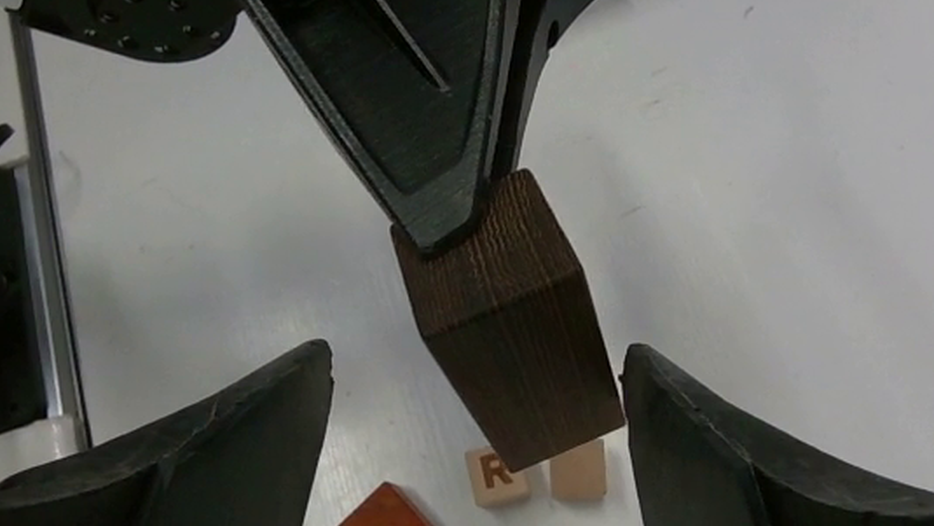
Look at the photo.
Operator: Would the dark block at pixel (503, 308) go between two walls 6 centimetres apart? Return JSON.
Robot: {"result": true}
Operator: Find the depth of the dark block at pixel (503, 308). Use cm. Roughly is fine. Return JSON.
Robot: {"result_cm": 11}
